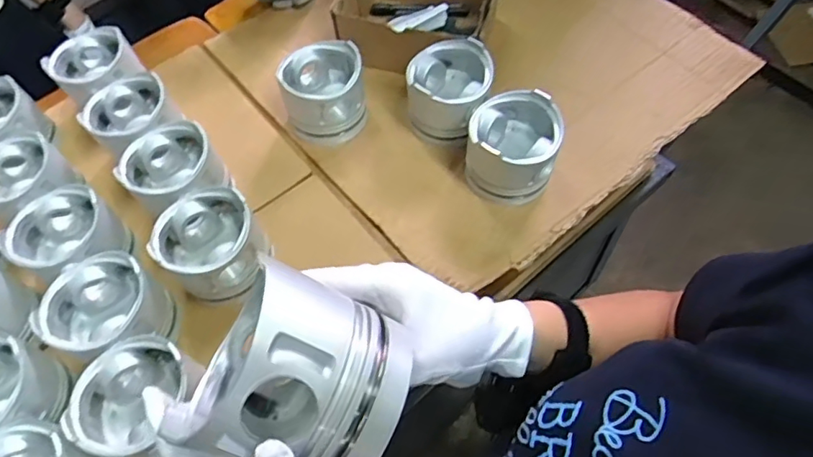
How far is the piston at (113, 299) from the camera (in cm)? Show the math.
Endpoints: (30, 325), (168, 291)
True span ~ 14.3 cm
Span in the image = sqrt((168 - 30)**2 + (325 - 291)**2) = 142 px
Focal length ~ 550 px
Depth = focal length * true span / span in the image = 550 * 14.3 / 142 = 55.4 cm
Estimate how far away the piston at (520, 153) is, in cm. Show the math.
Endpoints: (514, 90), (514, 204)
True span ~ 13.2 cm
Span in the image = 204 - 90 = 114 px
Depth = focal length * true span / span in the image = 550 * 13.2 / 114 = 63.7 cm
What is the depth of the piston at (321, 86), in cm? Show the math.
Endpoints: (323, 40), (323, 145)
True span ~ 13.3 cm
Span in the image = 145 - 40 = 105 px
Depth = focal length * true span / span in the image = 550 * 13.3 / 105 = 69.7 cm
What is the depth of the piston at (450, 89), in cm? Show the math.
Endpoints: (450, 39), (450, 140)
True span ~ 12.6 cm
Span in the image = 140 - 39 = 101 px
Depth = focal length * true span / span in the image = 550 * 12.6 / 101 = 68.6 cm
